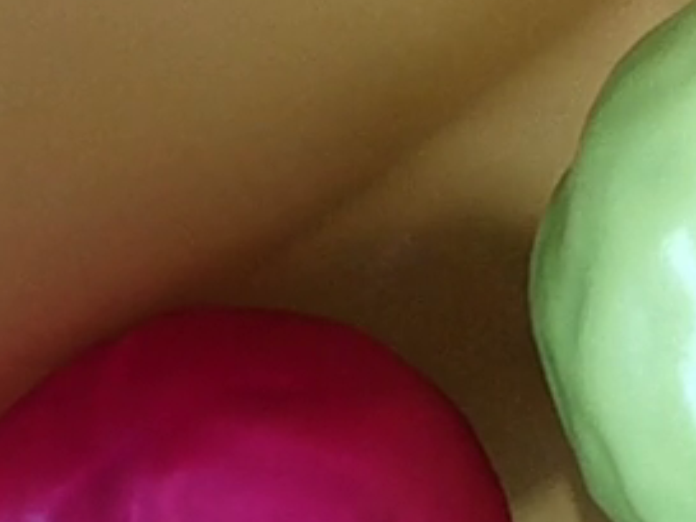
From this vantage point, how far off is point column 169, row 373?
About 0.082 metres

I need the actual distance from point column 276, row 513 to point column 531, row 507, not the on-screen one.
About 0.069 metres

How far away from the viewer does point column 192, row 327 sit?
About 0.091 metres

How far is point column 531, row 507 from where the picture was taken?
About 0.132 metres

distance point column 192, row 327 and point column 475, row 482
About 0.034 metres

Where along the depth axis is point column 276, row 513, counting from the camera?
About 0.075 metres

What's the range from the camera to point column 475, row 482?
About 0.088 metres

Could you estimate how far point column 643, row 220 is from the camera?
About 0.075 metres

